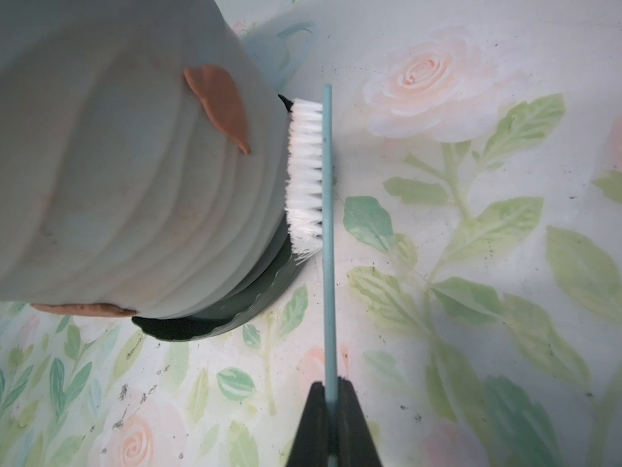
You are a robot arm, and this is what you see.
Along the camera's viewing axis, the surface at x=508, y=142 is 6.5 inches out.
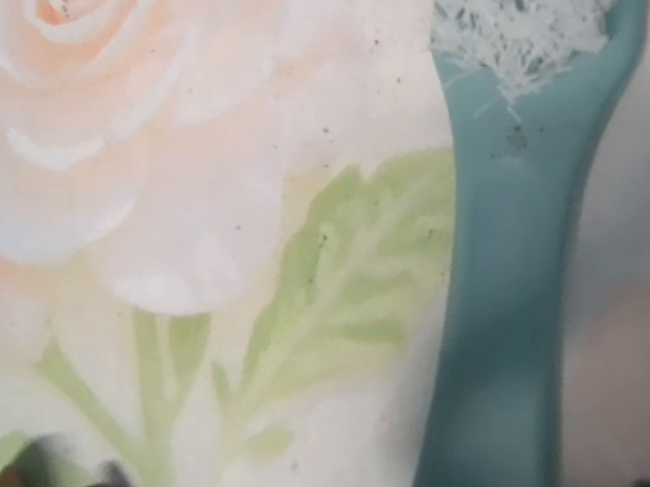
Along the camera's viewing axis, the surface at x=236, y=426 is 5.4 inches out.
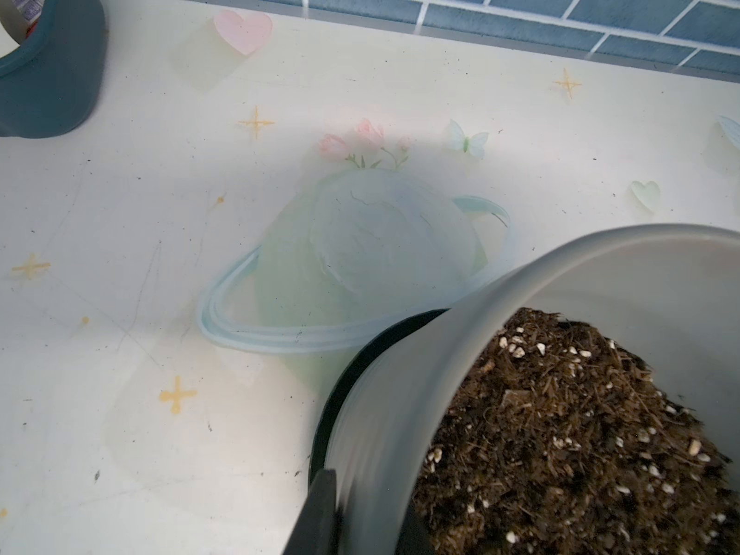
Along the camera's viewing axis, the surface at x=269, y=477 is 8.0 inches out.
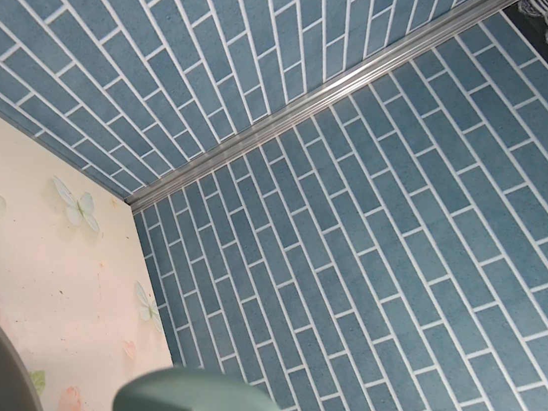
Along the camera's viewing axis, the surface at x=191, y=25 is 21.0 inches out.
